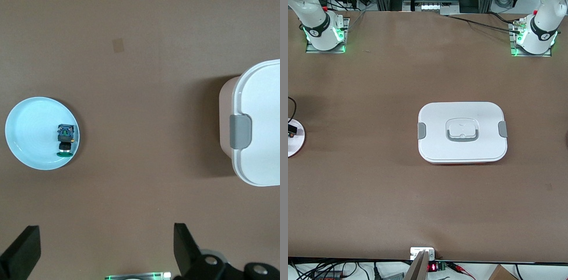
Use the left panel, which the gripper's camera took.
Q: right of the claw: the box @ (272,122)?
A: yep
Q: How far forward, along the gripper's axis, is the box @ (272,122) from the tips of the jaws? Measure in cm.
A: 24.8
